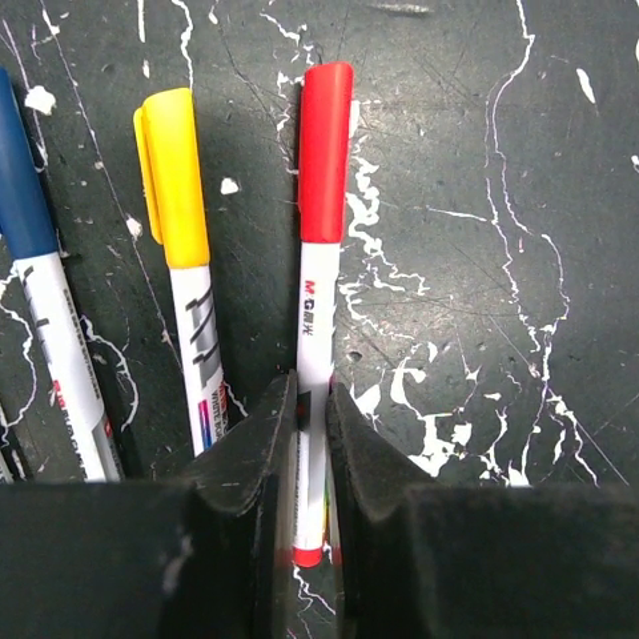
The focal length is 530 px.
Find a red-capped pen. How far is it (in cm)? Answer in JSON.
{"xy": [329, 83], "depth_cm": 12.0}
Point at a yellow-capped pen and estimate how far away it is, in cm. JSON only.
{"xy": [165, 133], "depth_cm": 12.0}
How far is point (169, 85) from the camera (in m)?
0.128
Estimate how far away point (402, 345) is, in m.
0.155
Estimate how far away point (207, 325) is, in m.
0.136
